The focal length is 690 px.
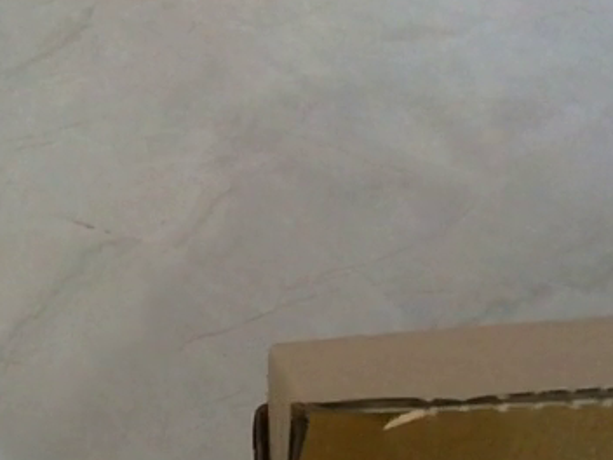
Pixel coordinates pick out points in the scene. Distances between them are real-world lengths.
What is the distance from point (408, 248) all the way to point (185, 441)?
0.122 metres

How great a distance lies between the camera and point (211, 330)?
0.271m

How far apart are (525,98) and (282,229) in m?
0.137

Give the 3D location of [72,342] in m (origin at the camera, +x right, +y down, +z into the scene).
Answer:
(-0.094, 0.045, 0.264)

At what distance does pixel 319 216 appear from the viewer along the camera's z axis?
0.992 ft

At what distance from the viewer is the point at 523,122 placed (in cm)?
33.6

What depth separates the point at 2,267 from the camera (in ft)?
0.919

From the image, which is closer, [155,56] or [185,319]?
[185,319]

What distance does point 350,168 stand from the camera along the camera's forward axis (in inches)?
12.48

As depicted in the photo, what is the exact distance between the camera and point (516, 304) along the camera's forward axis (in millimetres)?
286

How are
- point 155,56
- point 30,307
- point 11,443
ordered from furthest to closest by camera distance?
point 155,56
point 30,307
point 11,443

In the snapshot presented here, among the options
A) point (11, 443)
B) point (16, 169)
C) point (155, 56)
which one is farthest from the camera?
point (155, 56)

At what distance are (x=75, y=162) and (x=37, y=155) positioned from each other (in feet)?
0.064

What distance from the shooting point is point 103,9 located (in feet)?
1.198

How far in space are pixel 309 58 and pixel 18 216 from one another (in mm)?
163

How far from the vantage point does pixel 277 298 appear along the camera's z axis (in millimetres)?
281

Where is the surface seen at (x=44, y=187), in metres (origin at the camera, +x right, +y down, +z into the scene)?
(-0.120, -0.020, 0.303)

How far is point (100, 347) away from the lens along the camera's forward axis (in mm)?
264

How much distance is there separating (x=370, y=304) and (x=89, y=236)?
123 mm

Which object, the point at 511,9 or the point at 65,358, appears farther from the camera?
the point at 511,9

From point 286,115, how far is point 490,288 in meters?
0.123

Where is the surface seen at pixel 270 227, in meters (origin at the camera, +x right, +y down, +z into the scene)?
(-0.016, -0.001, 0.298)
